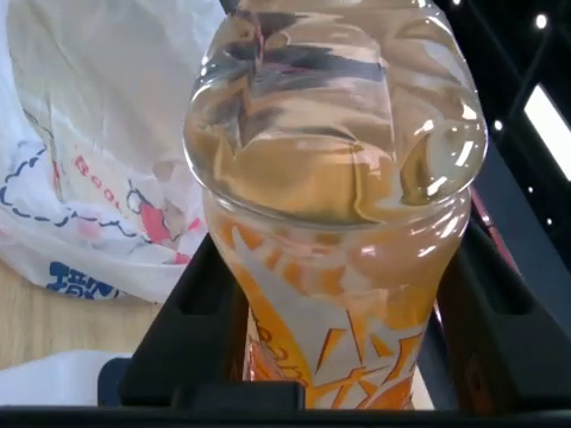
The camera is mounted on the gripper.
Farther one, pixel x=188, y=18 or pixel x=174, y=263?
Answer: Pixel x=188, y=18
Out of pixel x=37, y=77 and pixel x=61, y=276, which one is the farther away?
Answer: Pixel x=37, y=77
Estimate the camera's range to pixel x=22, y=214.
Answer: About 18.9 cm
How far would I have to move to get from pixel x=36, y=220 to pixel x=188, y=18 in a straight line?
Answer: About 24.9 cm
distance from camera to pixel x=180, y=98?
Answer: About 40.3 cm
